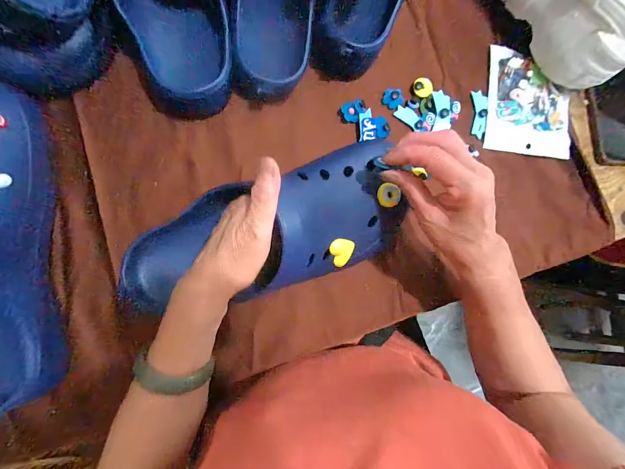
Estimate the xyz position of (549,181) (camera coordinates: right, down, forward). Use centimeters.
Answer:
(31.4, -7.0, 40.8)

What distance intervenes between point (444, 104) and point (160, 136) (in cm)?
33.5

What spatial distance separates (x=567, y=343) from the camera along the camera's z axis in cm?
109.5

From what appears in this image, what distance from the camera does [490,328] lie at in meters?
0.303

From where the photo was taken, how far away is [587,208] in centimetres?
41.1

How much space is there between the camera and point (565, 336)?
43.05 inches

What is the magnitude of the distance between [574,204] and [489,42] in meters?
0.245

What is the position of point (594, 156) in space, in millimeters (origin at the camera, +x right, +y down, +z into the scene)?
(387, -107, 421)

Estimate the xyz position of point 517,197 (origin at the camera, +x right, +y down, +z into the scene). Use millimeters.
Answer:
(274, -50, 411)

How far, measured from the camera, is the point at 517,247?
40.6 cm

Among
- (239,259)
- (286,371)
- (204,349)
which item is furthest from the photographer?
(286,371)

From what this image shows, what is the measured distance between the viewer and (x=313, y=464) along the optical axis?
20.5 cm

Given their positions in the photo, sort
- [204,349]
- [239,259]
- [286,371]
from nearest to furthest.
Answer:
[239,259], [204,349], [286,371]

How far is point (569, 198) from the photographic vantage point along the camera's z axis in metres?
0.409

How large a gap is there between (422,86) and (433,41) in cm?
7.7

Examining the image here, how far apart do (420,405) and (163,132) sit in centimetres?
35.6

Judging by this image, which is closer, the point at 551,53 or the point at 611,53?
the point at 611,53

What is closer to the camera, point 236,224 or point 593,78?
point 236,224

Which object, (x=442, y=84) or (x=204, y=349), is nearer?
(x=204, y=349)

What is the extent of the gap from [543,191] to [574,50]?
0.540 ft

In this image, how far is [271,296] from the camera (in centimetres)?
33.7

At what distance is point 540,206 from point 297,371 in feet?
1.220

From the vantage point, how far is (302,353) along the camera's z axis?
1.133 feet
